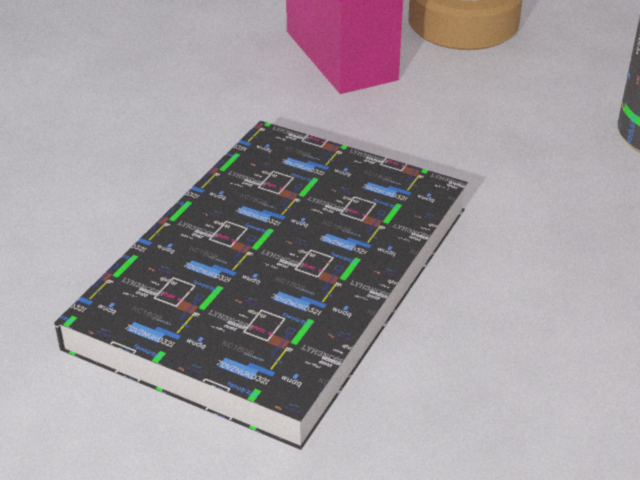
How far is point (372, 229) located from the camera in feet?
2.13

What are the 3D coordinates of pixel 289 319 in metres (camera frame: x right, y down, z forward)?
(-0.016, 0.043, 0.590)

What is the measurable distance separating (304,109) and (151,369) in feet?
0.92

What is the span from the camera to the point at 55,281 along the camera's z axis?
2.123 feet

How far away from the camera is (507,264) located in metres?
0.66

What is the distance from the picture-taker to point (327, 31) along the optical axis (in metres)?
0.80

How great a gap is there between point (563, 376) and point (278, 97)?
1.057 ft

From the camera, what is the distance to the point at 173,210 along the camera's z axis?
0.66m

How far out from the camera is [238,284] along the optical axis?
0.61m

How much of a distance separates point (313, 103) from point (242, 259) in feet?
0.68

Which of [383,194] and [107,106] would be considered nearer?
[383,194]

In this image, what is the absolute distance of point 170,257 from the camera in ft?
2.06

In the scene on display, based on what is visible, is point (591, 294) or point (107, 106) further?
point (107, 106)

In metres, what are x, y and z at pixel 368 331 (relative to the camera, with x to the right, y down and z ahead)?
(0.026, 0.050, 0.597)

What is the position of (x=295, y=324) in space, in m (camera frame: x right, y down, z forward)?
(-0.013, 0.045, 0.587)

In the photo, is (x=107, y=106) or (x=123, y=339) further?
(x=107, y=106)

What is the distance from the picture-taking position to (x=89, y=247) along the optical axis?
671mm

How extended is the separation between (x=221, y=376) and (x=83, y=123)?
291 mm

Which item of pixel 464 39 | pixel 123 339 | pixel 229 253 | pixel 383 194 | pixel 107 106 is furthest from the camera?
pixel 464 39

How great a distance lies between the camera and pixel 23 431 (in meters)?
0.56

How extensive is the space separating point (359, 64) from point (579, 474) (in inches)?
14.48

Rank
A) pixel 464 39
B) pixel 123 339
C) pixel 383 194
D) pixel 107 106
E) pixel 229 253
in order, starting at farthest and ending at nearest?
1. pixel 464 39
2. pixel 107 106
3. pixel 383 194
4. pixel 229 253
5. pixel 123 339

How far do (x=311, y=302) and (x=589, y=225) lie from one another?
20.0cm
